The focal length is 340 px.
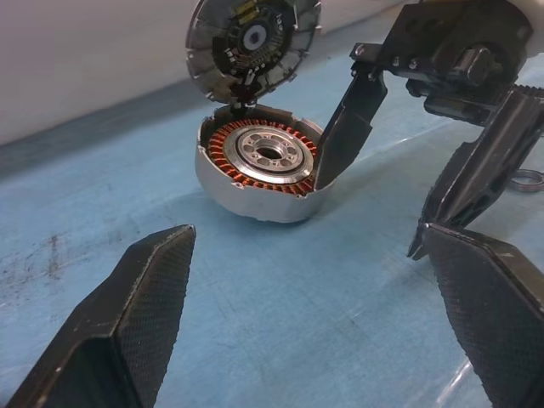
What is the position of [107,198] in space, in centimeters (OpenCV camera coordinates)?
(-15.2, -0.8, 30.3)

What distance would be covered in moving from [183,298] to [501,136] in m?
0.127

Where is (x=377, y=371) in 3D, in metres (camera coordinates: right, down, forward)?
(0.043, 0.068, 0.138)

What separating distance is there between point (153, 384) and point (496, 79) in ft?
0.571

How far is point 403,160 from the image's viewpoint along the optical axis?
0.846ft

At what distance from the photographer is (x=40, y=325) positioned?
0.640 feet

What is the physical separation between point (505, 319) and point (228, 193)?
0.145m

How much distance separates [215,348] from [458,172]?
13.3 cm

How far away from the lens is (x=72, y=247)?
250mm

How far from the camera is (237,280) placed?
0.192 m

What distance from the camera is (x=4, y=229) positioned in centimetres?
29.2

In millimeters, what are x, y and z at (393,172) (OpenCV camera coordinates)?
(88, -25, 247)

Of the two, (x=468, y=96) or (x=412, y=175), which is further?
(x=412, y=175)

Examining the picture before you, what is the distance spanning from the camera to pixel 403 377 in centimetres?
13.4

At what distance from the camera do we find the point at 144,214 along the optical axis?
26.8 cm

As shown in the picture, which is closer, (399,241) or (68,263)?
(399,241)

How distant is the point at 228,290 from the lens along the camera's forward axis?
18.7 cm

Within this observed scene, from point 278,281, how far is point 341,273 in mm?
35

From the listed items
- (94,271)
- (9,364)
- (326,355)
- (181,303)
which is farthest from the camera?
(94,271)

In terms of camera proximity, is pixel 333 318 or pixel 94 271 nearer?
pixel 333 318

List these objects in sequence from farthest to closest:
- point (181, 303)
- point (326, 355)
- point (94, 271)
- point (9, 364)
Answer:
1. point (94, 271)
2. point (9, 364)
3. point (326, 355)
4. point (181, 303)

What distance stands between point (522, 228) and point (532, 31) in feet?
0.331

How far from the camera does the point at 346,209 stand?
0.225 m
